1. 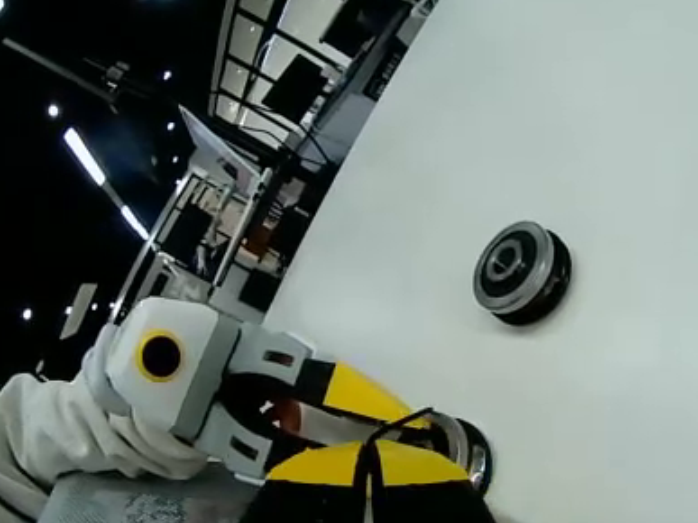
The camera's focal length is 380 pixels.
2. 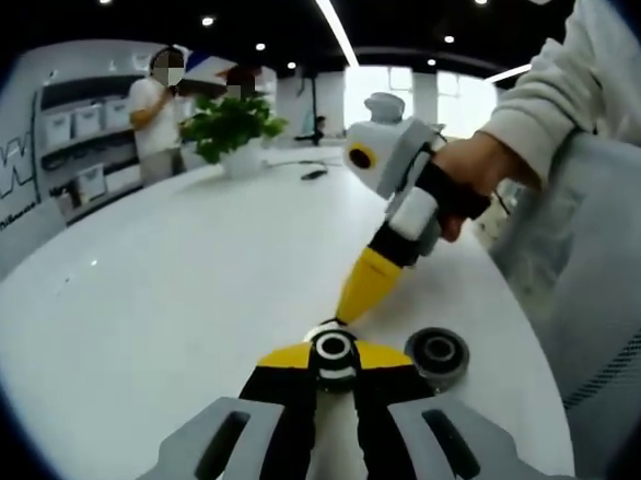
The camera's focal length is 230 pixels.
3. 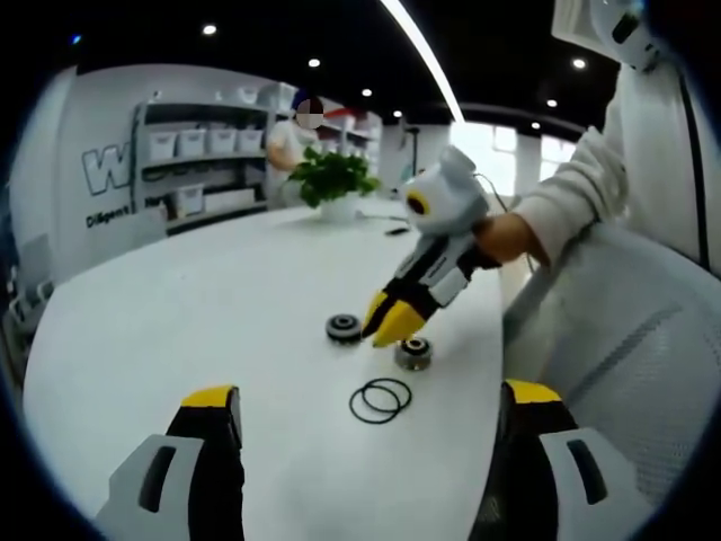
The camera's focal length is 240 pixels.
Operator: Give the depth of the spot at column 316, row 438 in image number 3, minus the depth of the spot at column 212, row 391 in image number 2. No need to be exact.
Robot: 4 cm.
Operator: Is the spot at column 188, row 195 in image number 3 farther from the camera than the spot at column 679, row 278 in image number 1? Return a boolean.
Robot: True
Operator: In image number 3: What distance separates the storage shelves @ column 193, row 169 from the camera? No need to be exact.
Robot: 191 cm.
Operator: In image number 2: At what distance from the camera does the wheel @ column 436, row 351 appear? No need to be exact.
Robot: 11 cm.
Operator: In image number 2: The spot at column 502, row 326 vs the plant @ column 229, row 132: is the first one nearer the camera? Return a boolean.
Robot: True
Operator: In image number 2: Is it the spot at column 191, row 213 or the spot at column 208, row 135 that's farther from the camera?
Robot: The spot at column 208, row 135.
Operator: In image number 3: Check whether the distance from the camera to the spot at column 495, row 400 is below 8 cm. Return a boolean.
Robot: False
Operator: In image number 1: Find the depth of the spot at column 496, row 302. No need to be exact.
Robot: 14 cm.
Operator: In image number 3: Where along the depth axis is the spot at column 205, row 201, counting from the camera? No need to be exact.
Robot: 193 cm.
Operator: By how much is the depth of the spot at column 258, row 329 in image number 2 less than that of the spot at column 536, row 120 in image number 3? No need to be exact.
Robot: 280 cm.
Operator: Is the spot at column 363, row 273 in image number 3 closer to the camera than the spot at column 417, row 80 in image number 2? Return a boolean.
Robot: True
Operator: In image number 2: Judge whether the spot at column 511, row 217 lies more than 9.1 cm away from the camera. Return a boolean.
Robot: True
